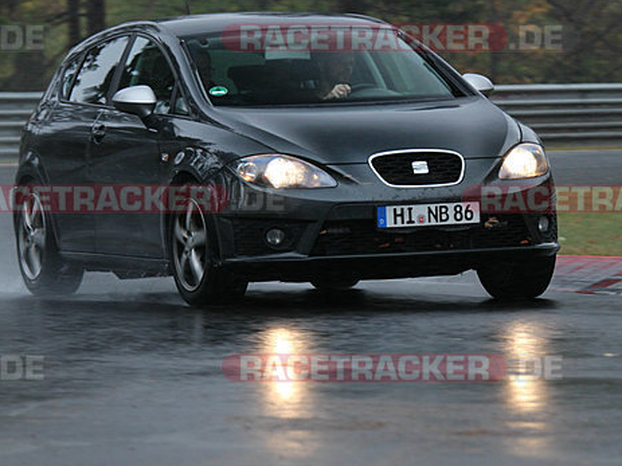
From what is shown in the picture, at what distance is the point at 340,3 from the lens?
118 feet

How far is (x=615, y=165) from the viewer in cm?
2248

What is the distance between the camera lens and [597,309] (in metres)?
11.2

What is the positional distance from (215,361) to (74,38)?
34418 mm

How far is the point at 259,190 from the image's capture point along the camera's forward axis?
10.7m

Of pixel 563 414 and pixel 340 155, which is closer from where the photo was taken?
pixel 563 414

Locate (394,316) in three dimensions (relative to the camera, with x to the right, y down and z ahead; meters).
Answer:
(0.48, 0.49, 10.93)

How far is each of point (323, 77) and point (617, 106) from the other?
1618 cm

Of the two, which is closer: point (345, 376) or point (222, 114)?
point (345, 376)

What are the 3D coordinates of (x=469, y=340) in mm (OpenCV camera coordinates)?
(828, 562, 9793)

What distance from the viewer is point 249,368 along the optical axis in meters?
8.98

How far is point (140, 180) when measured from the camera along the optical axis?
11794mm

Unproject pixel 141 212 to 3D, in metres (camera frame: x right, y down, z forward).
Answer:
(-1.06, -0.13, 11.79)

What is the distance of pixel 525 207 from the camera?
435 inches

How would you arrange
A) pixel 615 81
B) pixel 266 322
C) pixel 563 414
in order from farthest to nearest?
1. pixel 615 81
2. pixel 266 322
3. pixel 563 414

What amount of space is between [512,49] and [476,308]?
125ft

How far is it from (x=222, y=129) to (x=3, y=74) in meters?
36.4

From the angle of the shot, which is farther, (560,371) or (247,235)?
(247,235)

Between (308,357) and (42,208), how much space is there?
175 inches

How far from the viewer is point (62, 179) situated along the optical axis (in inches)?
510

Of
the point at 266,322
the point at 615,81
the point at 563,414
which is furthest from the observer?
the point at 615,81

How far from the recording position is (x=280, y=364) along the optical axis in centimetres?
909

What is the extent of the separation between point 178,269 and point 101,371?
2.33m
